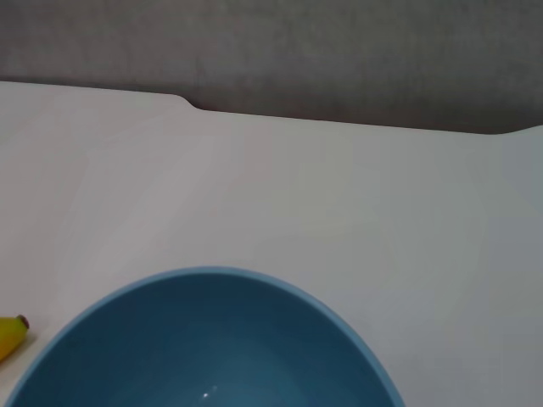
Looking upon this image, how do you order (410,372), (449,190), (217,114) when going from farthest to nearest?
(217,114), (449,190), (410,372)

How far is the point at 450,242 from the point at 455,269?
0.081ft

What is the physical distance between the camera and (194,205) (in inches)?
18.34

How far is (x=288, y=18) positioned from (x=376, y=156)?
0.499ft

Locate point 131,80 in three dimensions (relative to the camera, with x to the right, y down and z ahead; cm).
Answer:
(-17.6, -15.0, 62.4)

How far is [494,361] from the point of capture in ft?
1.009

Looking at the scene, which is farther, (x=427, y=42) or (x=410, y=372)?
(x=427, y=42)

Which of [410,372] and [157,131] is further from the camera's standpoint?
[157,131]

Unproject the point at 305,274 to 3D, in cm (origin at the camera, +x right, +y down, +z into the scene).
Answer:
(2.1, 5.2, 38.3)

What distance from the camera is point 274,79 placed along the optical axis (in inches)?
21.25

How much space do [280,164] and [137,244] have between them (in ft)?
0.486

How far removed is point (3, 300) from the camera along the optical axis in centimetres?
43.0

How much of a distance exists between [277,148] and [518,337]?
0.273m

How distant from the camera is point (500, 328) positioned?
0.322m

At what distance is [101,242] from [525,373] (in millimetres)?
343

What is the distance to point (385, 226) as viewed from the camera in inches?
15.77

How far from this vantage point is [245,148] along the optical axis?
0.512 metres

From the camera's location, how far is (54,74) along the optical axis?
663mm

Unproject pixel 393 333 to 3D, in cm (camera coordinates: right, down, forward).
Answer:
(7.5, 8.4, 33.4)

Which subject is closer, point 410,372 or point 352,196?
point 410,372

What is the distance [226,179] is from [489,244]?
0.235 m

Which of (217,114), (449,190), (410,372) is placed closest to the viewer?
(410,372)

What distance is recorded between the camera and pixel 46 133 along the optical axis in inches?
23.99
